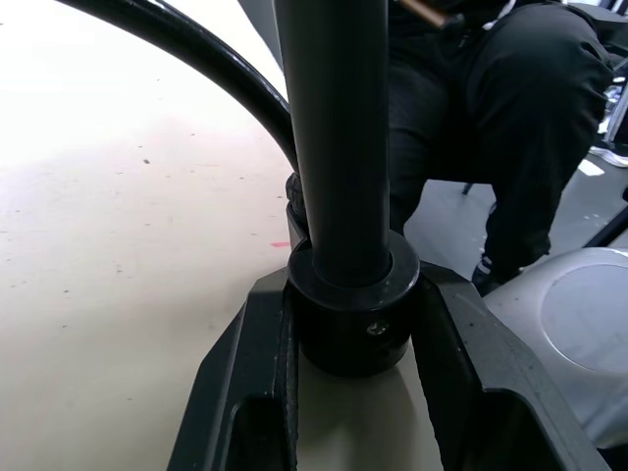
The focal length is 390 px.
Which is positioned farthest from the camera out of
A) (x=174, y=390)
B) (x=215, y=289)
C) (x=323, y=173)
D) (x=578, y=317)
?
(x=578, y=317)

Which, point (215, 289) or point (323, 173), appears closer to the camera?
point (323, 173)

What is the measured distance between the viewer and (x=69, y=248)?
0.119 meters

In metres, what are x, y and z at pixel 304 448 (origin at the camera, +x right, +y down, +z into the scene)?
(-0.002, 0.047, 0.083)

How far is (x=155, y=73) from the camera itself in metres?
0.224

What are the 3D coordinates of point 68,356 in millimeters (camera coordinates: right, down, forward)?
(-60, 30, 93)

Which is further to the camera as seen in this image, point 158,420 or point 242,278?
point 242,278

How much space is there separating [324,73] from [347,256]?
0.108 ft

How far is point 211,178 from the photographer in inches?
6.04

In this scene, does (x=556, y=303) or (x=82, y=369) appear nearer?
(x=82, y=369)

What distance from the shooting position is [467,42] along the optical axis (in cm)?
62.4

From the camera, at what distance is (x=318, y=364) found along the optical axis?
0.093m

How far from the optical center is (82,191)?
141 mm

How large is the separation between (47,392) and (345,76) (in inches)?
3.66

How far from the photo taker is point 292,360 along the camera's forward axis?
0.238 feet

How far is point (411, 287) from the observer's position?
77mm

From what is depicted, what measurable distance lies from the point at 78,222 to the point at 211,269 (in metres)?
0.051

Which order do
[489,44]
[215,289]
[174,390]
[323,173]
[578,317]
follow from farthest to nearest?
[489,44] → [578,317] → [215,289] → [174,390] → [323,173]

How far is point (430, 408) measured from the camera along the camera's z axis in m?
0.074

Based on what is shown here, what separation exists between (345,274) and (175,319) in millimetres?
53

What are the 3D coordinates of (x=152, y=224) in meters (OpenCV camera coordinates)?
(-0.055, -0.003, 0.131)

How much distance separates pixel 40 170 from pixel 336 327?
138 mm

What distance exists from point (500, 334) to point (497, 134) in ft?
1.996
